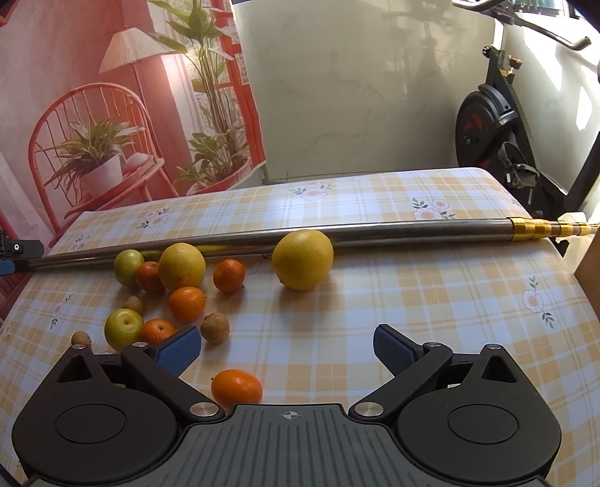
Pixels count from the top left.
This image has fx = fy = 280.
What's the as-the-crow-flies distance from the surface at <254, 66> to the surface at <354, 138> (millimetres)? Just the number.
594
Guess how far the surface at <254, 66> is from the lens. Answer in millimetres. Just the number.
1019
In three-dimensional space, how far apart are the surface at <215, 183> and the surface at <485, 166> (millimetres)? Just the number.
1079
